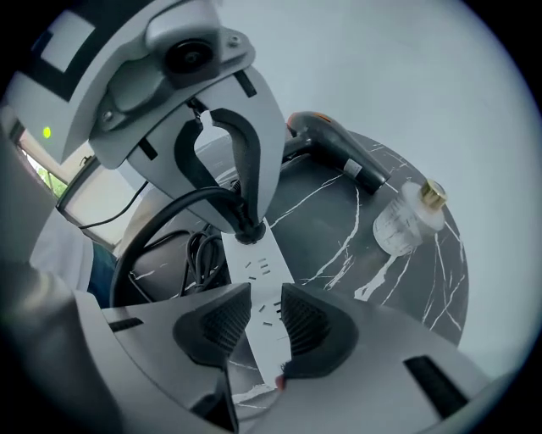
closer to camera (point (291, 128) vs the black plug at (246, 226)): The black plug at (246, 226)
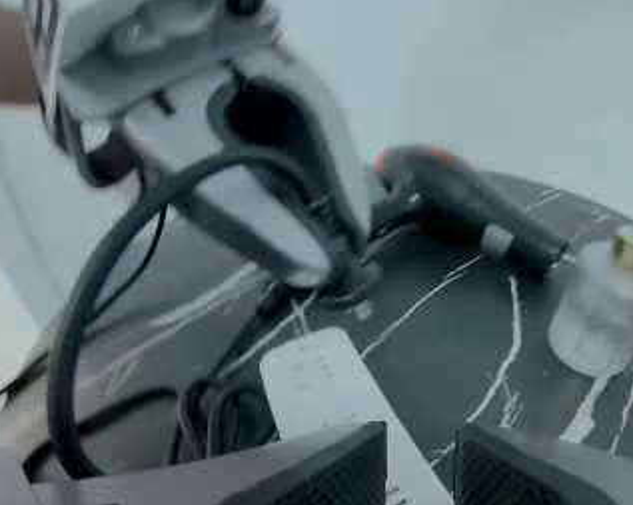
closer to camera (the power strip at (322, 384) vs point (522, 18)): The power strip at (322, 384)
